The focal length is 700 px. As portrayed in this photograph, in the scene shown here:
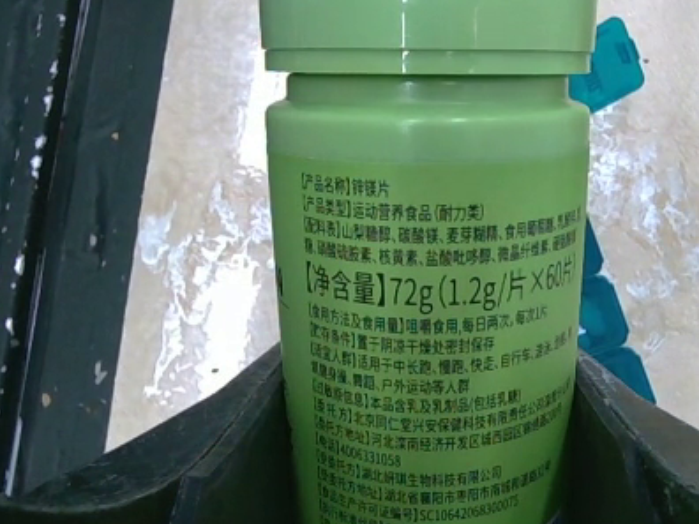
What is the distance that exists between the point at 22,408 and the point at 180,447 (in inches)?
9.43

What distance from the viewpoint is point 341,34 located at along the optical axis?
0.281 feet

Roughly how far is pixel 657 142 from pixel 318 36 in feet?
0.783

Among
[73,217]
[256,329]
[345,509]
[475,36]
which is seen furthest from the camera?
[73,217]

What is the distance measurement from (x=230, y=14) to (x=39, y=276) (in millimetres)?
134

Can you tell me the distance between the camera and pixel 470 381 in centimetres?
9.4

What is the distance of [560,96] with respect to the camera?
9.2 cm

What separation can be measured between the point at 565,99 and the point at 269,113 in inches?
1.63

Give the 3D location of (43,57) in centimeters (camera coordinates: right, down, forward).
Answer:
(-12.4, -8.3, 30.0)

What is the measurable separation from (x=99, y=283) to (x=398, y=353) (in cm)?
24.1

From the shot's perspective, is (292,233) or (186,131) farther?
(186,131)

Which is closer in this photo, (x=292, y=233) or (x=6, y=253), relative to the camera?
(x=292, y=233)

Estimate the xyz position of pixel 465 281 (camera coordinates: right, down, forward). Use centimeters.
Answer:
(1.5, 0.3, 9.0)

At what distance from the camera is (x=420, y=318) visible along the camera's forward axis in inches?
3.61

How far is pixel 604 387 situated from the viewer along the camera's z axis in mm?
109

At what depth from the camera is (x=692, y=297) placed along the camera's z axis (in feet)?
0.900

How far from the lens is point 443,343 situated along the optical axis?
0.092 meters

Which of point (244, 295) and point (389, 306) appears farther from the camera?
point (244, 295)

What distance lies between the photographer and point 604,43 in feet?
0.795

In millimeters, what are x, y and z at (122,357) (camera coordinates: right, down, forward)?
(-89, 38, 286)

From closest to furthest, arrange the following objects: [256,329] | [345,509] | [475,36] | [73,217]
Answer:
1. [475,36]
2. [345,509]
3. [256,329]
4. [73,217]

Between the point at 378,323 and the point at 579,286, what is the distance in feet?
0.112

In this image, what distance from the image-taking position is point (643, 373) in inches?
9.81
